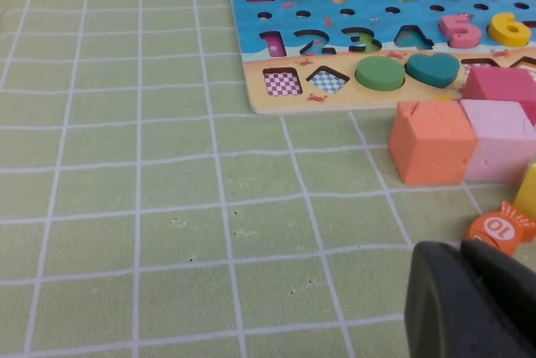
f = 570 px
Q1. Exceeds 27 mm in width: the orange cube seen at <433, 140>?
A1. yep

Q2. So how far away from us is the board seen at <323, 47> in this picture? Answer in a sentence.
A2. Its depth is about 437 mm.

